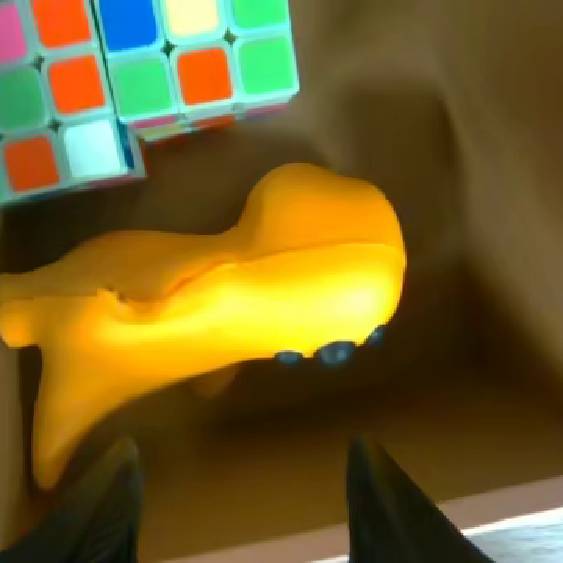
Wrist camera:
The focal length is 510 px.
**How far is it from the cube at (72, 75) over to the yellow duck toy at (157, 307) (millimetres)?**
Straight line: 74 mm.

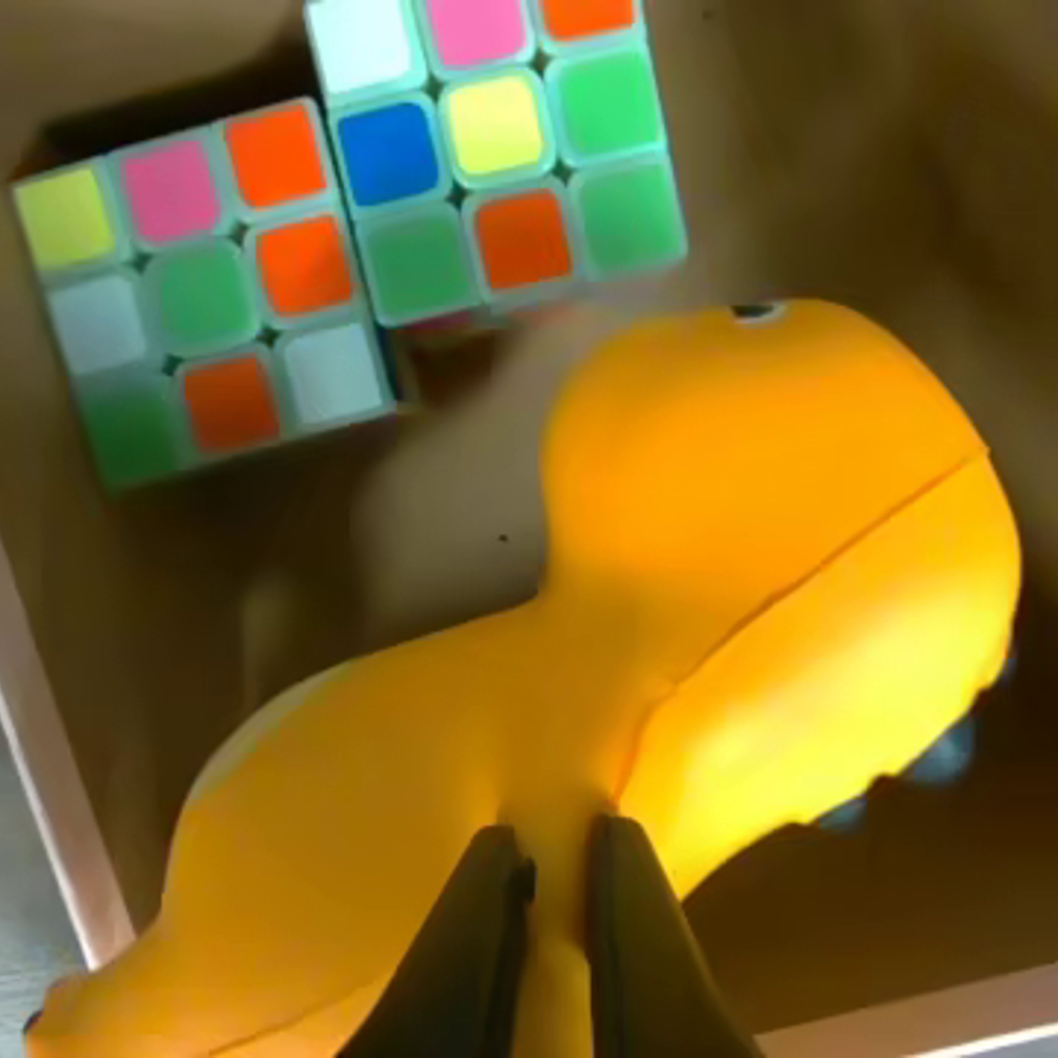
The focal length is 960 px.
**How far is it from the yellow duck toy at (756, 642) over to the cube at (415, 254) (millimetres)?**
Straight line: 96 mm.

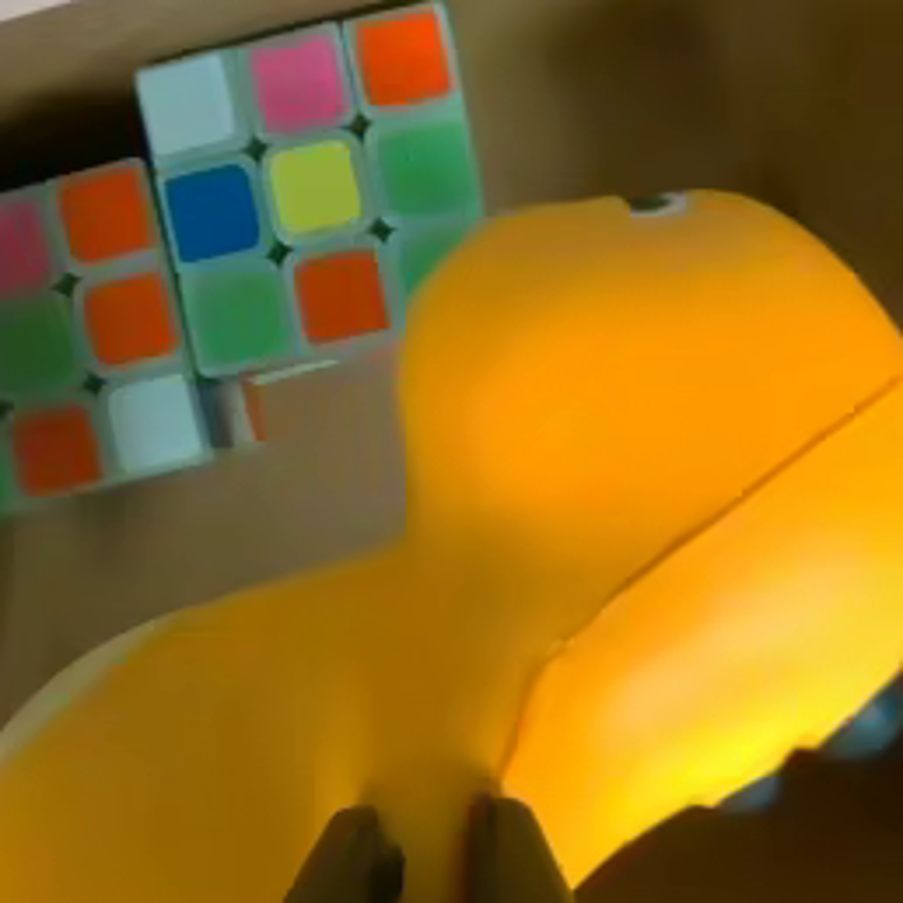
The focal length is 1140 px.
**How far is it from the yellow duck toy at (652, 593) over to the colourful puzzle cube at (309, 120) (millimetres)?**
Straight line: 126 mm.

